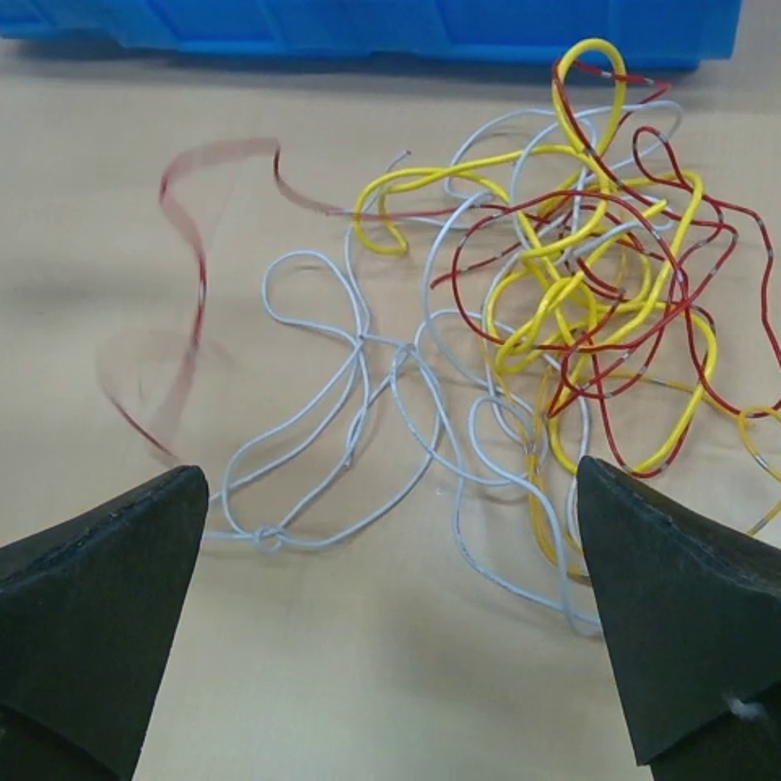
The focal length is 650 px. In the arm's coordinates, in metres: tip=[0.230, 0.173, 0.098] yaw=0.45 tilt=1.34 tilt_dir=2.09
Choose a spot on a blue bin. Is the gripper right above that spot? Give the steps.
Blue bin: pixel (659, 33)
Spot straight below the gripper: (469, 547)
Error right in the picture ≈ 0.089 m
Error up in the picture ≈ 0.166 m
Picture right, in the arm's axes = (cos(yaw), sin(yaw)) = (cos(0.45), sin(0.45)) = (0.900, 0.435)
Picture up, in the arm's axes = (-sin(yaw), cos(yaw)) = (-0.435, 0.900)
Move = error right × picture right + error up × picture up = 0.089 × (0.900, 0.435) + 0.166 × (-0.435, 0.900) = (0.008, 0.188) m
New position = tip + move = (0.230, 0.173) + (0.008, 0.188) = (0.238, 0.361) m
Distance to move = √(0.008² + 0.188²) = 0.188 m
Lined up (within 0.02 m)? 0.188 ≥ 0.02, so no
